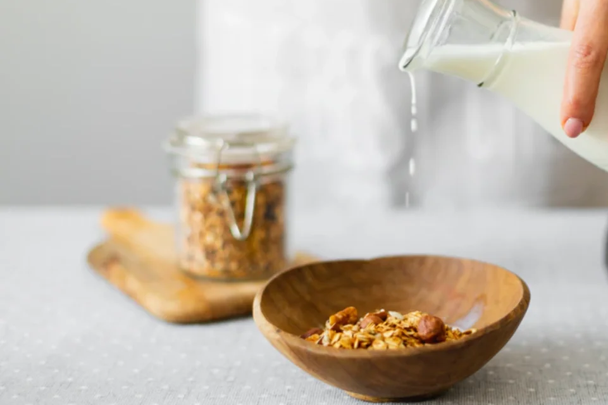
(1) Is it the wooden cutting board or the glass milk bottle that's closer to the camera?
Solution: the glass milk bottle
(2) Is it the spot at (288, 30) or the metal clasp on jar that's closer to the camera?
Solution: the metal clasp on jar
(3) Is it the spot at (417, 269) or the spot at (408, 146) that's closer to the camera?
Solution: the spot at (417, 269)
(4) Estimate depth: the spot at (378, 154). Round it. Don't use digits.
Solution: one hundred thirteen centimetres
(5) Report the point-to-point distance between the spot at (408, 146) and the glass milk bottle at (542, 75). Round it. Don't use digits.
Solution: thirty-eight centimetres
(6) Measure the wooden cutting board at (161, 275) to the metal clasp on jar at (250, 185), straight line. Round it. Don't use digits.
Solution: nine centimetres
